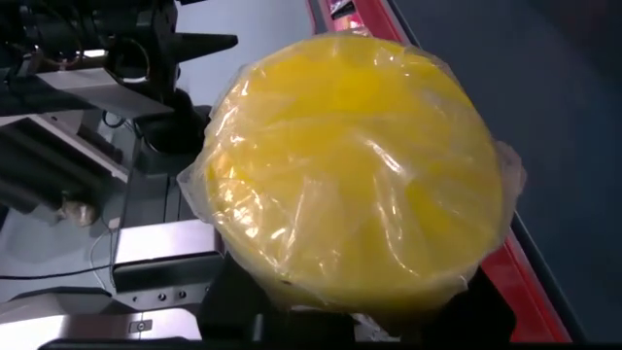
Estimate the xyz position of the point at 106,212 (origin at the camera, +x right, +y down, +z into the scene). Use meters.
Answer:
(-0.935, 0.176, 1.454)

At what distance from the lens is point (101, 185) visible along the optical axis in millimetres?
1455

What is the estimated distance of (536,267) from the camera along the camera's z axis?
0.628ft

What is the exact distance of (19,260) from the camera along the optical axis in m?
1.451

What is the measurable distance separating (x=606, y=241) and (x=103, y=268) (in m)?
1.574

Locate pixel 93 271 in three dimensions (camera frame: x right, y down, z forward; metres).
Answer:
(-0.902, 0.409, 1.318)

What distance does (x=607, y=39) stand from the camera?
251mm

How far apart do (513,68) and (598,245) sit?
144mm

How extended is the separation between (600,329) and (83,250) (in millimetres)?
1695

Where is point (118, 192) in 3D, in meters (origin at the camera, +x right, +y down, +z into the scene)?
(-0.910, 0.085, 1.503)

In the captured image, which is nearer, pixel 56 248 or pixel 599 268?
pixel 599 268

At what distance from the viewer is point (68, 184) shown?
1.347 meters

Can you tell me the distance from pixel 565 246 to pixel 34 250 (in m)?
1.935

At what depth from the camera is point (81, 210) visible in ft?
4.624

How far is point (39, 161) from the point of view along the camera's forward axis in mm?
1243

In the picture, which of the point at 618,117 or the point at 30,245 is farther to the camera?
the point at 30,245

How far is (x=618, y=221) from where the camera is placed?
18.8cm

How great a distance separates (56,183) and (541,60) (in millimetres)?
1640

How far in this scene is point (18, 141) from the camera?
117.8cm

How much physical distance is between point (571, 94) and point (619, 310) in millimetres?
148
